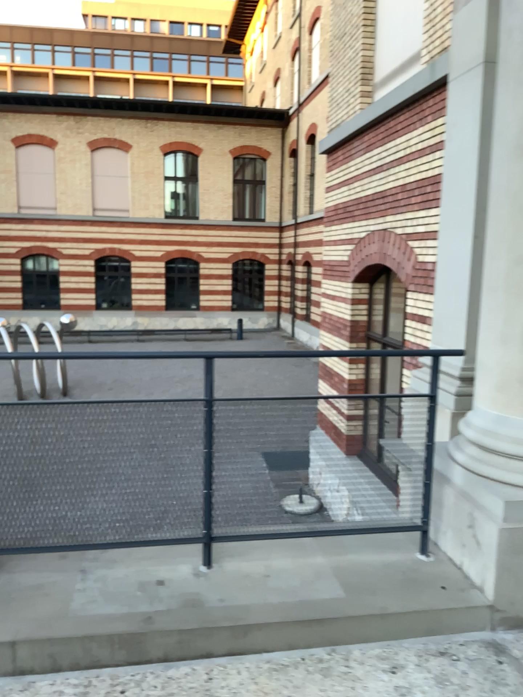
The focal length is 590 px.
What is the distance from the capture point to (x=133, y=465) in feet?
8.56

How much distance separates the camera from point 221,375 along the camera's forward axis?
2.63m

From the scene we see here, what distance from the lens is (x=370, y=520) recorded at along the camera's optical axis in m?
2.84

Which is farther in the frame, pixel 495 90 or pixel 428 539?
pixel 428 539

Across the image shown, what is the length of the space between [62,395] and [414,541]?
185 cm

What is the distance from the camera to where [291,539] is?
2947 mm

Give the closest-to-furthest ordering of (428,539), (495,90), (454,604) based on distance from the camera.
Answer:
(454,604) < (495,90) < (428,539)

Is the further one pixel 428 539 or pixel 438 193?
pixel 438 193

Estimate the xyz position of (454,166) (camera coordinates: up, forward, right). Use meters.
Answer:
(1.34, 4.49, 1.49)

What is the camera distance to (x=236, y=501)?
2732 mm

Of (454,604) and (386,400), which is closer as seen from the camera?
(454,604)

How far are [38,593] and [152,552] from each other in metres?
0.55

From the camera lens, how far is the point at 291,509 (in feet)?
9.04

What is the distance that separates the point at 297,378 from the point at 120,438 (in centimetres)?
83

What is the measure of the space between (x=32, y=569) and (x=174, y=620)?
764mm

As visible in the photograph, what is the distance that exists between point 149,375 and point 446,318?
111 inches

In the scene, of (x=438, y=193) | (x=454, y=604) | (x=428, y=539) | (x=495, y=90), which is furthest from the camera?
(x=438, y=193)

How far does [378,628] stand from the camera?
243cm

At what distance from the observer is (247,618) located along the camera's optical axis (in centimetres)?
237

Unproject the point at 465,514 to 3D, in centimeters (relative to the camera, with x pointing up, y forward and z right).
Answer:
(-83, 279, 98)

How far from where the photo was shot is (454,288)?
452cm

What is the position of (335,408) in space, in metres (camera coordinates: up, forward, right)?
(-0.31, 2.72, 0.35)

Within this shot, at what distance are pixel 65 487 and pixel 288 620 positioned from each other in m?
1.11
